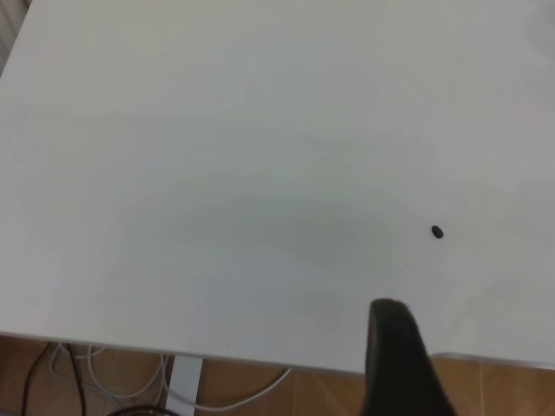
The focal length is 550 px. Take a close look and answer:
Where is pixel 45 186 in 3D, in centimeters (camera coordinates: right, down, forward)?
(-21.4, -2.0, 51.6)

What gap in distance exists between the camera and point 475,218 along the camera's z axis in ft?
1.692

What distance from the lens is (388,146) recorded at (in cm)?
54.7

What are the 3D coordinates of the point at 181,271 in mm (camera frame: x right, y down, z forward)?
(-84, 56, 485)

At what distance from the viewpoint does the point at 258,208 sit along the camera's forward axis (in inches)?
20.21

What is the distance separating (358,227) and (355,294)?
0.064m

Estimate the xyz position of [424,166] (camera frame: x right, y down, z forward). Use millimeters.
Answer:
(143, -40, 539)

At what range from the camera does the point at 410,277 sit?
0.489m

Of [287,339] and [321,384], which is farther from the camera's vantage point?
[321,384]

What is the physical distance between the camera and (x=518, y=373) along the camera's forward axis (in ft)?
4.661

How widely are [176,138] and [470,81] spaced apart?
31.0cm

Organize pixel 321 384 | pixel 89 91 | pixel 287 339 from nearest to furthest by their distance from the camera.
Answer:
pixel 287 339, pixel 89 91, pixel 321 384

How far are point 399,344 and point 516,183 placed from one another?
1.578 feet

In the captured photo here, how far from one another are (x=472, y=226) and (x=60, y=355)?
1264 mm

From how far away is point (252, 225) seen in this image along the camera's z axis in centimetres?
50.6

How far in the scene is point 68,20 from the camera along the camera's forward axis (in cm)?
60.3

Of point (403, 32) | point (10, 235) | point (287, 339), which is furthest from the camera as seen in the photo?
point (403, 32)

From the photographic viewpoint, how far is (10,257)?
1.591 ft

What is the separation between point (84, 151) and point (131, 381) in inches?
40.94

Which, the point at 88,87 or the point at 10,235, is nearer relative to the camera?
the point at 10,235

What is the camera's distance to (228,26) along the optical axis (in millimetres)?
607

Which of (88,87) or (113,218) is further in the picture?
(88,87)

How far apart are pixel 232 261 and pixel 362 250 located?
0.117m
